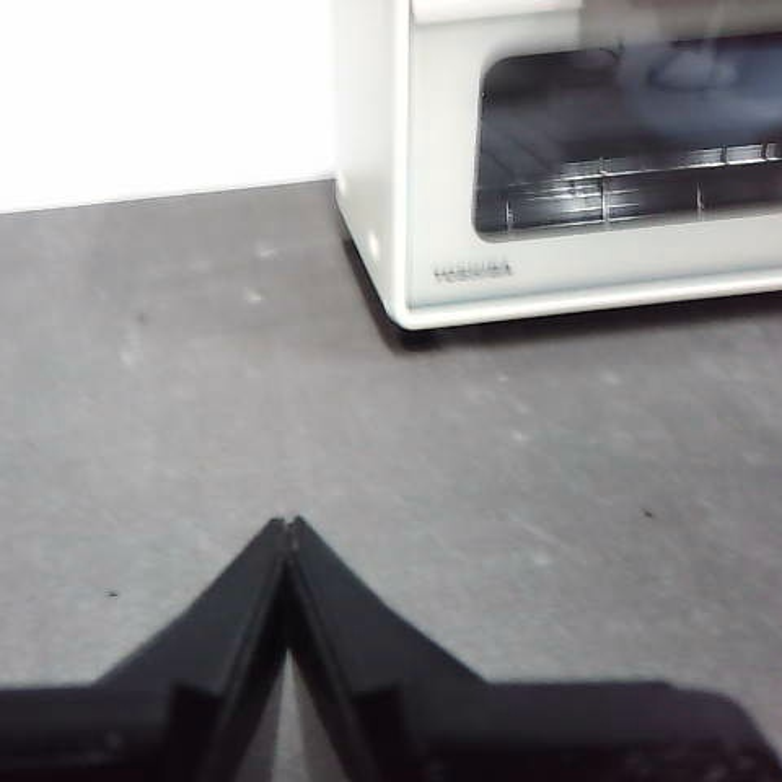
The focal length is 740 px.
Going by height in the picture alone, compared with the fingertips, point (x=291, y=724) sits lower.
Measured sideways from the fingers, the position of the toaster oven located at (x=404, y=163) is 5.7 cm to the right.
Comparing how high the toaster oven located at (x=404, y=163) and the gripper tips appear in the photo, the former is higher.
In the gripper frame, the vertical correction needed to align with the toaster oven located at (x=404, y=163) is 5.0 cm up.
